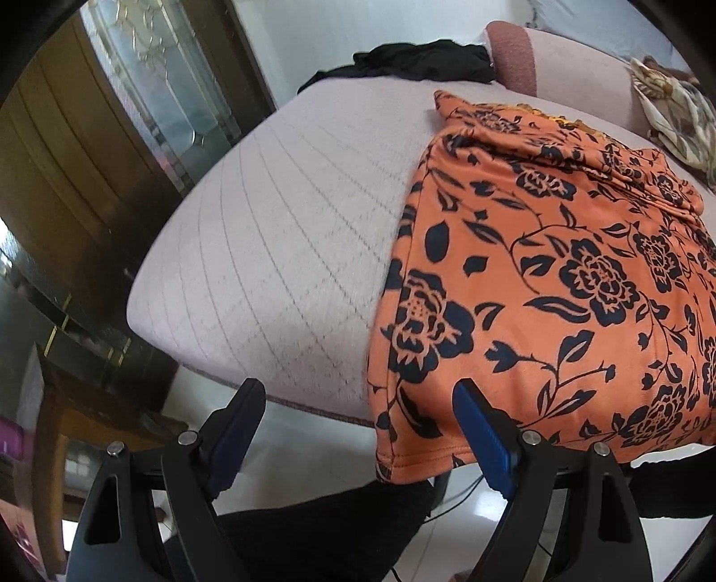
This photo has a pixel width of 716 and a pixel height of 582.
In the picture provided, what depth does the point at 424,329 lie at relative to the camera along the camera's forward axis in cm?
15.8

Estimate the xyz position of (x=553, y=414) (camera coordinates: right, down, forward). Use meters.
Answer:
(0.120, 0.066, 0.127)

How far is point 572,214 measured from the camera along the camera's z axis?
6.66 inches

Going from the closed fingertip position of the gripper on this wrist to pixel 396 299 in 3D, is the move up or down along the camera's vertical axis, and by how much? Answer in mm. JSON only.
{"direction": "up", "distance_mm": 40}

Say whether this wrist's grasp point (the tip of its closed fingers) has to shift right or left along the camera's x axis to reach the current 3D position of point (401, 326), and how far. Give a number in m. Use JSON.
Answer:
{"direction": "right", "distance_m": 0.027}

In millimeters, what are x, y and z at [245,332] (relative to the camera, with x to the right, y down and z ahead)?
(-87, 20, 202)

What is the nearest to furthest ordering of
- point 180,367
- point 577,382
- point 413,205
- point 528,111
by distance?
point 577,382 < point 413,205 < point 528,111 < point 180,367

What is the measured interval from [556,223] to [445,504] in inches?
20.56

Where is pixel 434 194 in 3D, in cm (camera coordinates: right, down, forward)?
(5.9, -8.6, 19.1)

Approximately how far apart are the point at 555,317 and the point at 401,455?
127mm

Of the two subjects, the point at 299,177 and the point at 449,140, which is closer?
the point at 449,140

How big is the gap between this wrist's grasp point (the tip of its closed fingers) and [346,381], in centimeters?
4.6

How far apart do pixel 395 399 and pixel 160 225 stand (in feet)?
2.51

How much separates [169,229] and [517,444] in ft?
1.38

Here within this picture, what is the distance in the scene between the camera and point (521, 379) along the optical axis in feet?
0.45

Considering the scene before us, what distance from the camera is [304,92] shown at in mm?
548

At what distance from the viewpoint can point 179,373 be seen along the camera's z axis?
2.319ft

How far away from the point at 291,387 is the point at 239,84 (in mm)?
1070

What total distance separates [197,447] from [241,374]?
14.8 centimetres

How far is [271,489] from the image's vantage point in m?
0.50

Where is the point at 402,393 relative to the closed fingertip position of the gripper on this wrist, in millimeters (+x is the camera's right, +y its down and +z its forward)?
(27, 17, 26)

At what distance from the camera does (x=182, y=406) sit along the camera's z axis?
646 mm

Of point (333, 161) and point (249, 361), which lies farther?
point (333, 161)

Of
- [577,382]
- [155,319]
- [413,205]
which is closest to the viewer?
[577,382]

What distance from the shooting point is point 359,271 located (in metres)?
0.19

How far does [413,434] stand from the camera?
0.489 feet

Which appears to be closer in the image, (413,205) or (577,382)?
(577,382)
